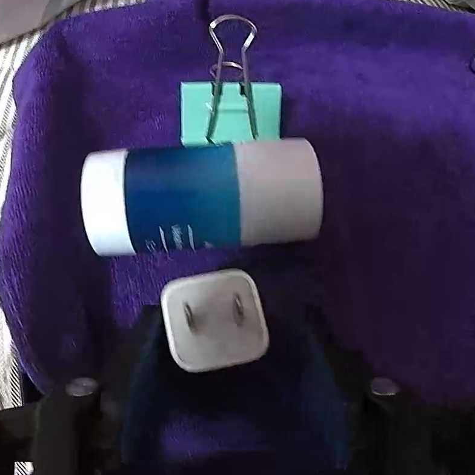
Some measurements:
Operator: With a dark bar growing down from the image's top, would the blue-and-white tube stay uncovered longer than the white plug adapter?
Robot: no
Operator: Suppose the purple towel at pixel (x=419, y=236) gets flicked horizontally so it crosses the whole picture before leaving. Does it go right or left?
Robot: left
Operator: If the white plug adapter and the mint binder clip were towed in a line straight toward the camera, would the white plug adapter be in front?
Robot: yes
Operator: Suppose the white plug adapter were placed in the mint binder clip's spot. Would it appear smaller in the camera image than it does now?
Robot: yes
